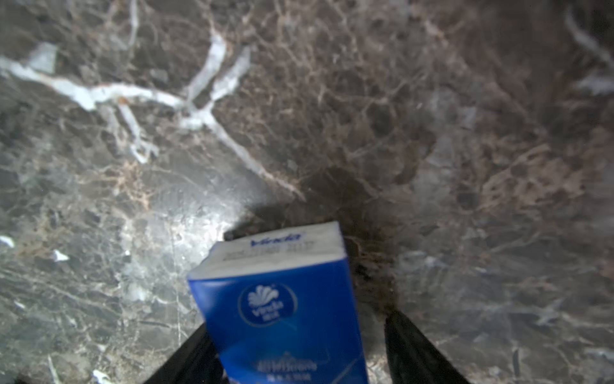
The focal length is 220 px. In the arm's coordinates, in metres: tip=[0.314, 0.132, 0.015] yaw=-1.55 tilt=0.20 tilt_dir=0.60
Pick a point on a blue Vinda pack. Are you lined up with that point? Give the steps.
Blue Vinda pack: pixel (282, 309)
Going straight down, the gripper lands at: (305, 320)
Gap right in the image ≈ -0.004 m
Gap up in the image ≈ 0.026 m
Image right, in the arm's axes = (cos(yaw), sin(yaw)) = (cos(-1.55), sin(-1.55)) = (0.021, -1.000)
Image up, in the arm's axes = (-sin(yaw), cos(yaw)) = (1.000, 0.021)
Move = gap right × image right + gap up × image up = -0.004 × (0.021, -1.000) + 0.026 × (1.000, 0.021) = (0.026, 0.005) m
New position = tip + move = (0.314, 0.132) + (0.026, 0.005) = (0.340, 0.137) m
Distance to move = √(0.026² + 0.005²) = 0.026 m
Lined up (within 0.02 m)? 0.026 ≥ 0.02, so no
